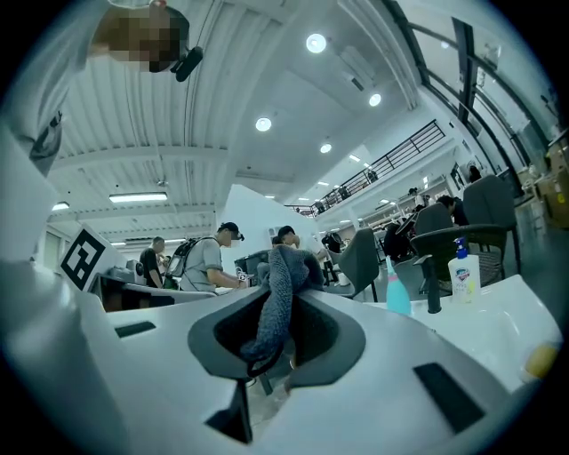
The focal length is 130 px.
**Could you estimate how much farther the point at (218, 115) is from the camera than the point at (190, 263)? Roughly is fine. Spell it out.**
thirty-seven centimetres

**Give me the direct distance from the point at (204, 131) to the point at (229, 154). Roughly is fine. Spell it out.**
fifty centimetres

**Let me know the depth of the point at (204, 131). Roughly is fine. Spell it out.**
one hundred fifty-two centimetres

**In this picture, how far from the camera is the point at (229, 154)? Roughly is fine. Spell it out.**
one hundred eighty-six centimetres

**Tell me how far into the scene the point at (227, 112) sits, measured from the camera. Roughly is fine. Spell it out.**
one hundred thirty-seven centimetres

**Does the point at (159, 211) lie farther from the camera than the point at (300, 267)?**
yes

